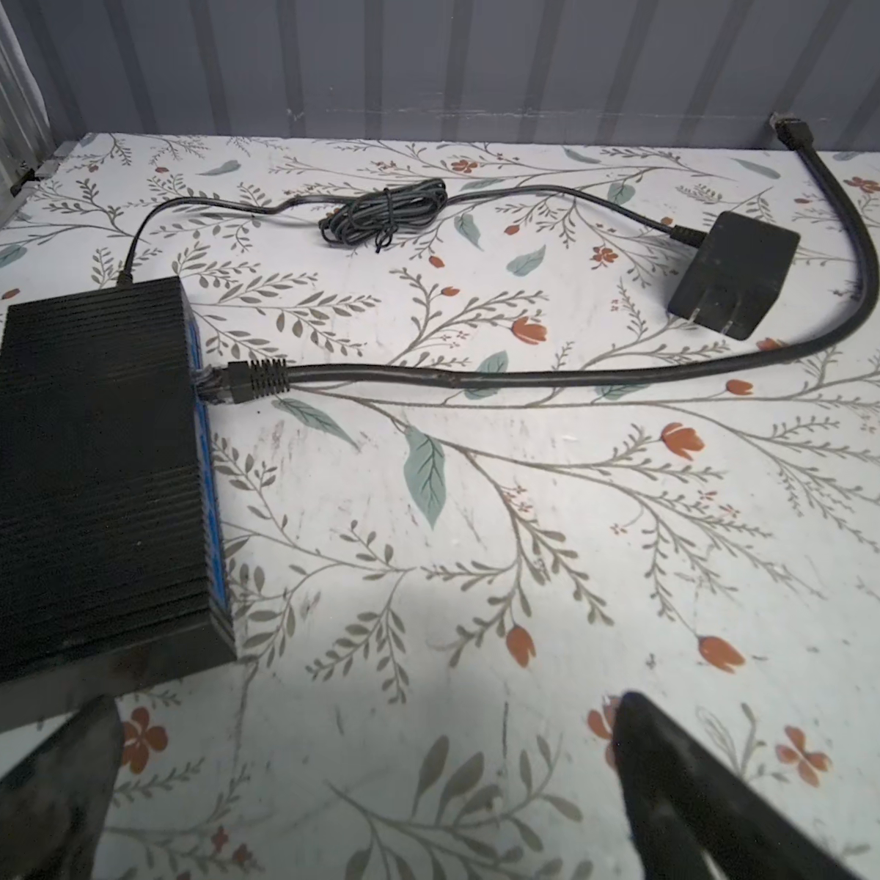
**Question:** To reach the ribbed black box at [84, 600], which is stationary, would the wall adapter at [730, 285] move closer to the camera or farther from the camera?
**Answer:** Closer

**Question:** Horizontally in the photo, is the path from the wall adapter to the ribbed black box at [84, 600] to the right or to the left?
**Answer:** Left

**Question:** In the image, is the wall adapter up or down from the ribbed black box at [84, 600]?
**Answer:** Up

